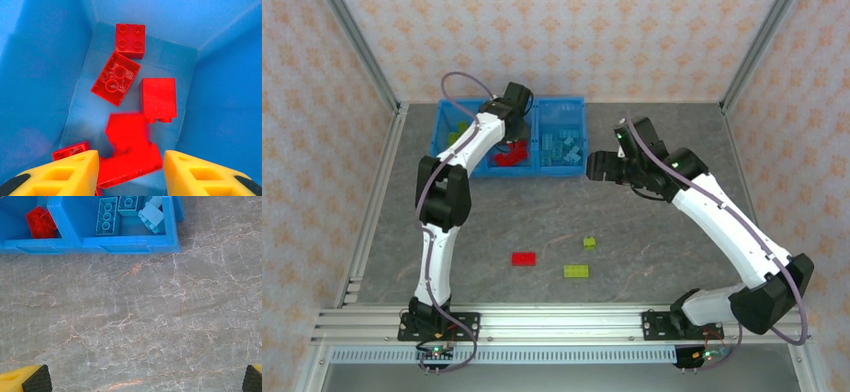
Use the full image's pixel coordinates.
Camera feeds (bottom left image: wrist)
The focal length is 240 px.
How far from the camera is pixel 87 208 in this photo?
0.355 m

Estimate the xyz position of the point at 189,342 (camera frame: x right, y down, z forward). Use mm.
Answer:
(82, 67, 327)

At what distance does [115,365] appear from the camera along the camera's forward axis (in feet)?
1.181

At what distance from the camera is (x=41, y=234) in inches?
16.55

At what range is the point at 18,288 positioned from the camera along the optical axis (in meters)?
0.450

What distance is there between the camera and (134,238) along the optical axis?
1.048 feet

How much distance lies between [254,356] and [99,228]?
29.3 centimetres

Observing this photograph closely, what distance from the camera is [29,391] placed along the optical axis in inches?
3.19

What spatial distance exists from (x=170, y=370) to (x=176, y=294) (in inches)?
4.25

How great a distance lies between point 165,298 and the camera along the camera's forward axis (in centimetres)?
34.9

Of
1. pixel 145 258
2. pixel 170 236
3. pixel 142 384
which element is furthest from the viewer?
pixel 145 258

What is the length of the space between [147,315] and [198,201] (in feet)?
0.628

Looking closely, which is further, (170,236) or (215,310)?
(215,310)

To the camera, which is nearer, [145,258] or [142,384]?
[142,384]

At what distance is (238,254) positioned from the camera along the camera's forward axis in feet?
1.054

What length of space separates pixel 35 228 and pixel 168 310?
0.274 m

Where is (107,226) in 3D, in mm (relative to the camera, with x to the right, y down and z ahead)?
(-38, -109, 382)

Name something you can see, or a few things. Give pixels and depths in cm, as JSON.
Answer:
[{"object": "grey veined table", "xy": [221, 294], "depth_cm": 32.2}, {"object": "blue tray", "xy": [131, 246], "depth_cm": 33.0}]
